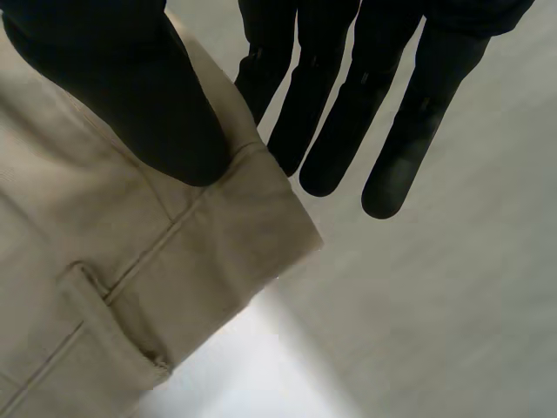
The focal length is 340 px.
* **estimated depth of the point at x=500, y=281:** 19.5 inches.
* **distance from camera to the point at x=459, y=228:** 20.4 inches.
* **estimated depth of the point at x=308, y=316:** 23.7 inches.
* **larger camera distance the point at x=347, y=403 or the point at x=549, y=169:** The point at x=347, y=403.
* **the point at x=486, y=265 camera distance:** 19.8 inches.
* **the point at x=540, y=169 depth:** 19.0 inches.
